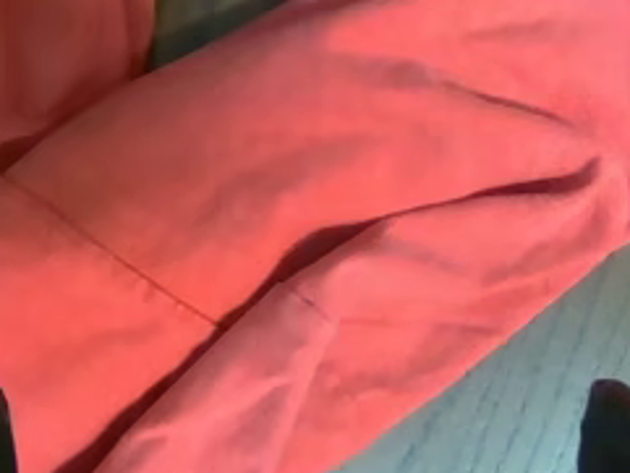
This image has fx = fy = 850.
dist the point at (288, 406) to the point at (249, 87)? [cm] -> approx. 8.1 cm
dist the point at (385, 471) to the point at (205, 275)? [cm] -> approx. 8.0 cm
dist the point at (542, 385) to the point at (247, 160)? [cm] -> approx. 10.7 cm
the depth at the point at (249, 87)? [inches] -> approx. 8.6 in
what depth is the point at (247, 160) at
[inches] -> approx. 8.5 in
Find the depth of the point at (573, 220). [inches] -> approx. 9.2 in
